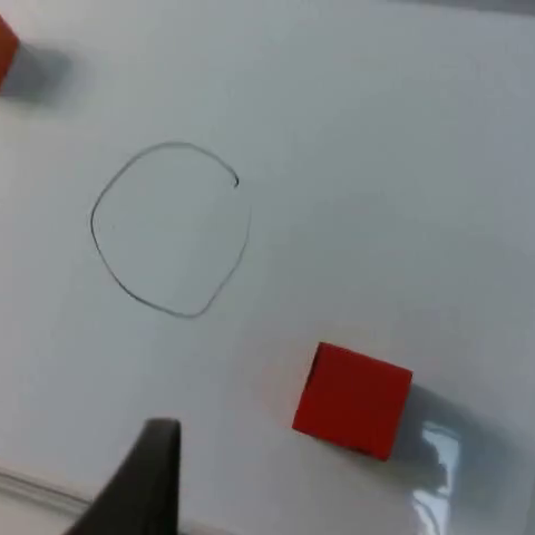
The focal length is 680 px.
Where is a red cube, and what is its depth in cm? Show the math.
Position in the image: (353, 400)
Endpoints: (305, 384), (399, 416)
Size in pixels = sqrt((399 - 305)^2 + (416 - 384)^2) = 99 px
Actual size: about 4.8 cm
Distance = focal length * actual size / size in pixels = 680 * 4.8 / 99 = 33.0 cm
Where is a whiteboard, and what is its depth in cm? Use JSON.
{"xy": [390, 133], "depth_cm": 42.8}
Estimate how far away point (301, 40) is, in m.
0.459
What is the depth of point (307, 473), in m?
0.388
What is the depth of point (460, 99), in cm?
42.6
